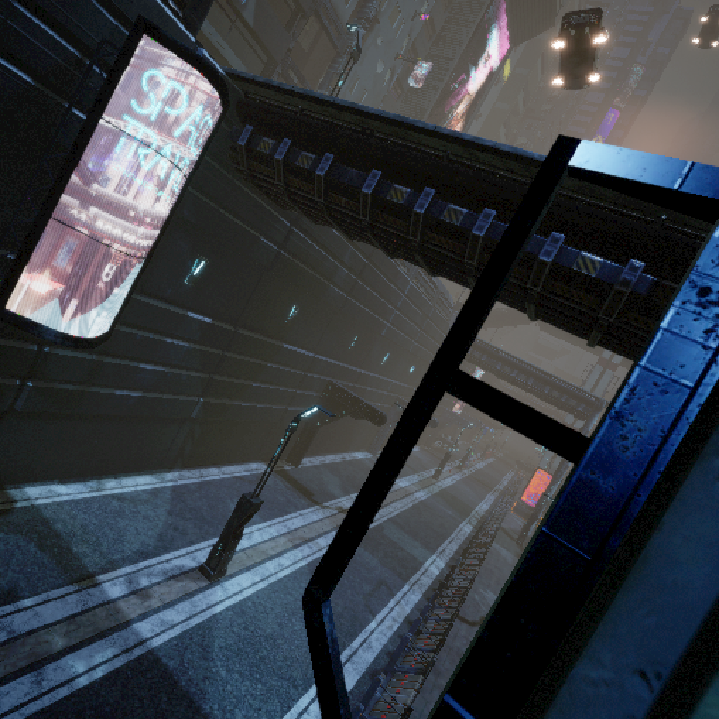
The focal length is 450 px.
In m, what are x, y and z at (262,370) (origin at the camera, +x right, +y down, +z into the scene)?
(-3.98, 0.44, 18.25)

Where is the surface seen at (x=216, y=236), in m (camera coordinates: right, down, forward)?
(-4.20, -3.61, 13.03)

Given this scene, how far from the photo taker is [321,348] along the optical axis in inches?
861

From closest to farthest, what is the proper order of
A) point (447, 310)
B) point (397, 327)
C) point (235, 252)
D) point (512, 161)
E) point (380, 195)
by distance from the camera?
point (512, 161), point (380, 195), point (235, 252), point (397, 327), point (447, 310)

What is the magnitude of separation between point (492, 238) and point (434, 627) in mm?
13026

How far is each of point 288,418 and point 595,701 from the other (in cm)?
2151

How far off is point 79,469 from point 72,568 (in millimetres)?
3760

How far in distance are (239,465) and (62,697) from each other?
12688mm

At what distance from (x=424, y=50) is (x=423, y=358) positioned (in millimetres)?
28440

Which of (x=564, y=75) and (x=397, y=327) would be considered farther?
(x=397, y=327)

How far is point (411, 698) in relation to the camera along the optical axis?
11.3 metres

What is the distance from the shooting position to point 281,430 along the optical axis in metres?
22.6

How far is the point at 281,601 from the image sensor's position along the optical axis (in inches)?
523

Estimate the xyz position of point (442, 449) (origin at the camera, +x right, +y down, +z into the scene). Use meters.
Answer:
(10.13, 11.03, 56.14)

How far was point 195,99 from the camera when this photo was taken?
10.5 metres

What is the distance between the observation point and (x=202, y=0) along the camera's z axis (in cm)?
997

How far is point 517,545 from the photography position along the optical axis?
3260cm

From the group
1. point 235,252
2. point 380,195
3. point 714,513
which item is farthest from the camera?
point 235,252

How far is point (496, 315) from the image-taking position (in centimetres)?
6255

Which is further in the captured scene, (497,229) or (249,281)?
(249,281)

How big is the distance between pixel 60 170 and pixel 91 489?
9.16 m

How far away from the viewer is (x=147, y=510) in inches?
544

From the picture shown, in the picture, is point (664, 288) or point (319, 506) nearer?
point (664, 288)
